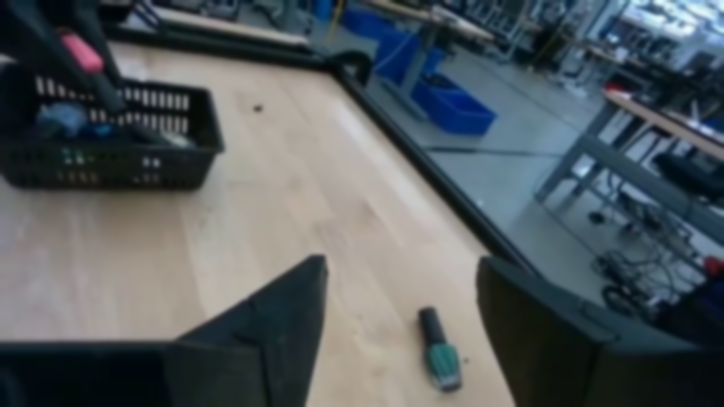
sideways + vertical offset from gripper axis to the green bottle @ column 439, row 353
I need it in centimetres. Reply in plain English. Needs 4.4 centimeters to the right and 13.7 centimeters down to point at the green bottle @ column 439, row 353.
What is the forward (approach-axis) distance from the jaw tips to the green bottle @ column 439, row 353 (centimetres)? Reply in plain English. 11.3 centimeters in the pointing direction.
